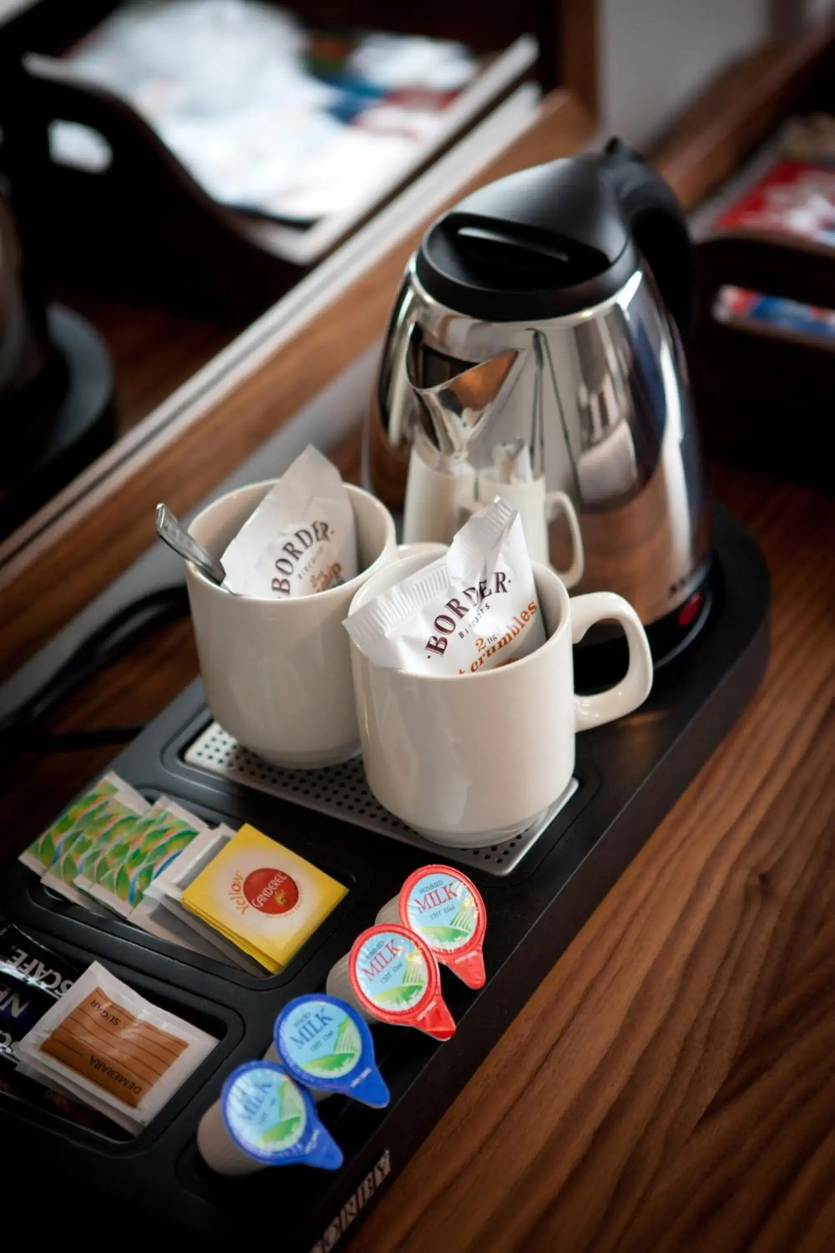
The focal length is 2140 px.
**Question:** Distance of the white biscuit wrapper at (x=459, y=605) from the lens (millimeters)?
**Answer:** 785 mm.

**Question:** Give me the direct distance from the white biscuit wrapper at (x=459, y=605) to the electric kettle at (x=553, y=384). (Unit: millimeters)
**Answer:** 102 mm.

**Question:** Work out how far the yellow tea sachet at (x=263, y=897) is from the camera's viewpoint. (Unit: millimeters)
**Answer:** 813 mm.

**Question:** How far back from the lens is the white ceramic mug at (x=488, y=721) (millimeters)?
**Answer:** 782 mm.

